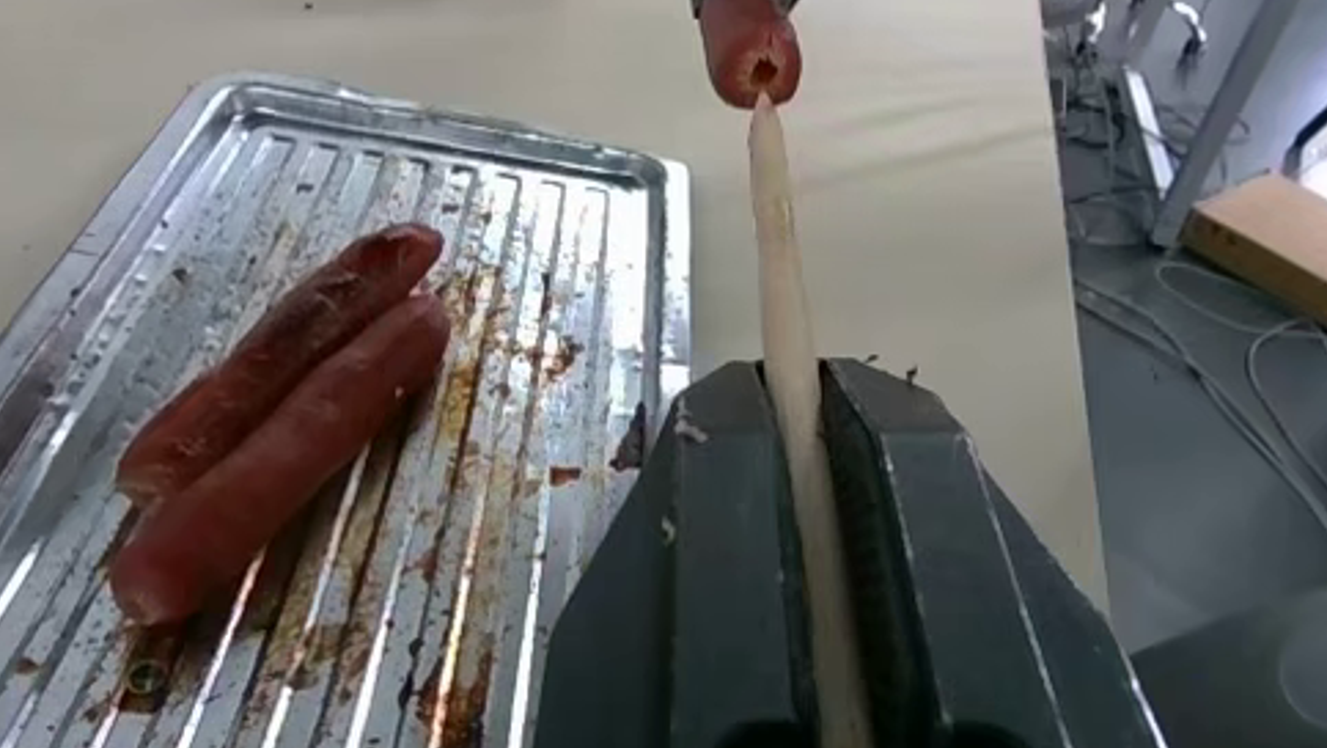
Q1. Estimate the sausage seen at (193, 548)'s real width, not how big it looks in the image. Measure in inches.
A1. Around 0.6 in across.

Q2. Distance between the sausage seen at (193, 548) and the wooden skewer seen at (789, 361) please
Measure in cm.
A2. About 13.3 cm, straight-line.

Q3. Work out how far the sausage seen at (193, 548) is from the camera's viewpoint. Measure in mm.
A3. It's 183 mm away.

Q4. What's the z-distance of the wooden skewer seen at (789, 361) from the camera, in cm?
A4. Close to 9.6 cm.

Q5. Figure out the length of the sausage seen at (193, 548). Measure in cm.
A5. Maybe 8.7 cm.

